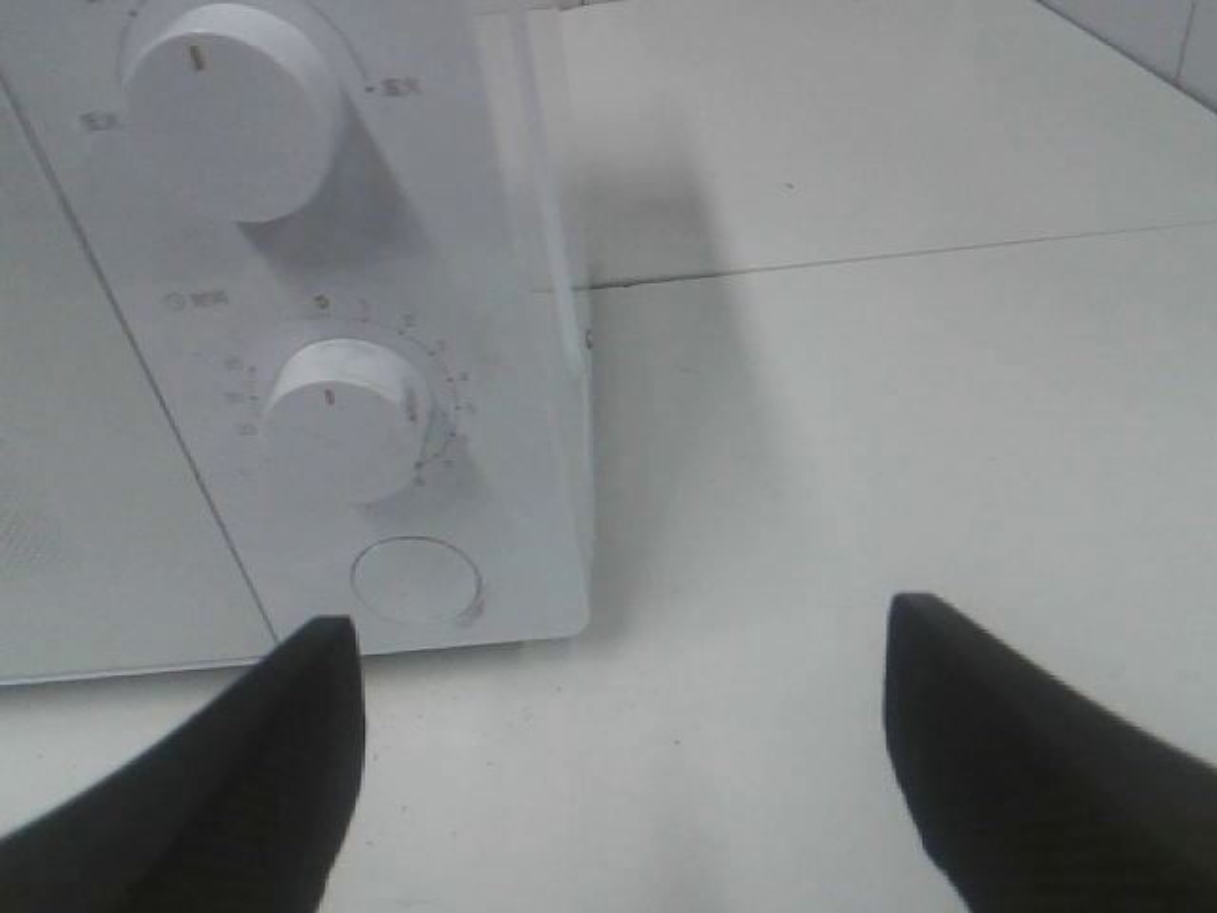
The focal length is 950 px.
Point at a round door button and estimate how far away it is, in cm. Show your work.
Pixel: (407, 579)
Edges: (352, 580), (480, 580)
Span in pixels = 480 - 352 = 128 px
True span ~ 3.5 cm
Depth = focal length * true span / span in pixels = 950 * 3.5 / 128 = 26.0 cm
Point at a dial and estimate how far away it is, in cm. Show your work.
Pixel: (238, 113)
Edges: (165, 184), (309, 40)
Span in pixels = sqrt((309 - 165)**2 + (184 - 40)**2) = 204 px
True span ~ 4.0 cm
Depth = focal length * true span / span in pixels = 950 * 4.0 / 204 = 18.6 cm
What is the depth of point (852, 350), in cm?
43.5
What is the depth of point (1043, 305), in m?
0.46
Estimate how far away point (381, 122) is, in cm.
19.4
